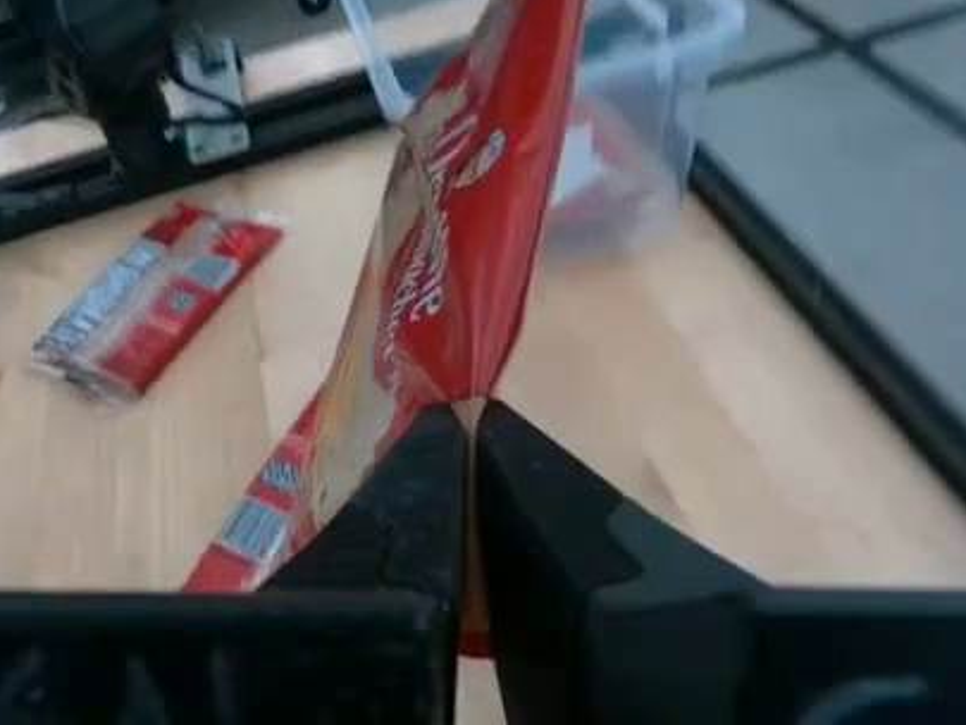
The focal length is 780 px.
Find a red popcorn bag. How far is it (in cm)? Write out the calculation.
Position in the image: (127, 323)
Edge pixels: (77, 382), (222, 218)
Size in the image = sqrt((222 - 77)^2 + (382 - 218)^2) = 219 px
Actual size: about 15.7 cm
Distance = focal length * actual size / size in the image = 780 * 15.7 / 219 = 55.9 cm
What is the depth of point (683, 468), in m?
0.375
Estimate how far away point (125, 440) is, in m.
0.458
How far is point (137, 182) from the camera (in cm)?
61.7
